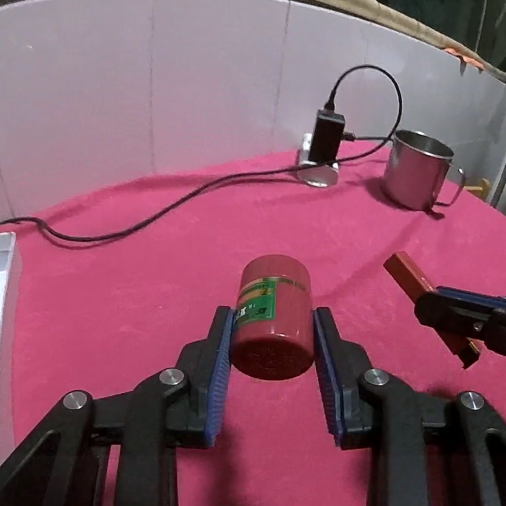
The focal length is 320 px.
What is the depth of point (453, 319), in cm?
14.1
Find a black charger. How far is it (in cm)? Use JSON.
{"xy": [327, 139], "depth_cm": 40.3}
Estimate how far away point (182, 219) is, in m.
0.339
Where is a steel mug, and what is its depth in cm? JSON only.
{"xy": [419, 175], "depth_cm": 38.9}
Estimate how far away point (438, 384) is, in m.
0.212
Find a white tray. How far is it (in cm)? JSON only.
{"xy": [8, 275], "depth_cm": 19.9}
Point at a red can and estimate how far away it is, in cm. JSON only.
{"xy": [273, 322], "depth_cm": 9.8}
